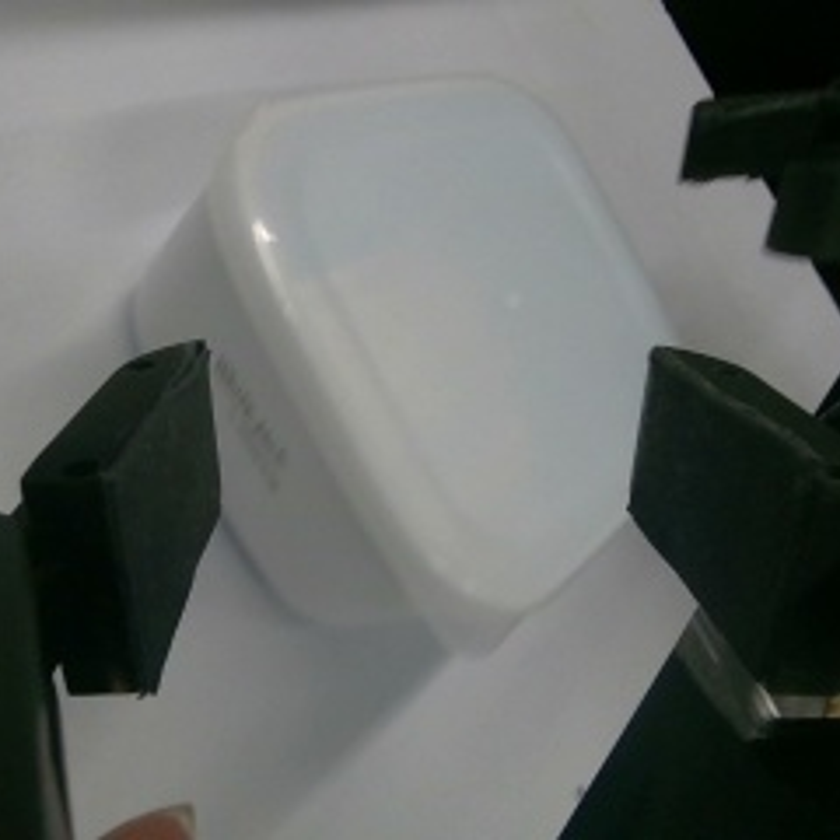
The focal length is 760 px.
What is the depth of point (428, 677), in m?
0.206
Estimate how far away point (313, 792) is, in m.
0.175
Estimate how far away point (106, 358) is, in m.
0.177
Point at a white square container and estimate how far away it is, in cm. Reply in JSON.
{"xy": [397, 271], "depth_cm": 15.3}
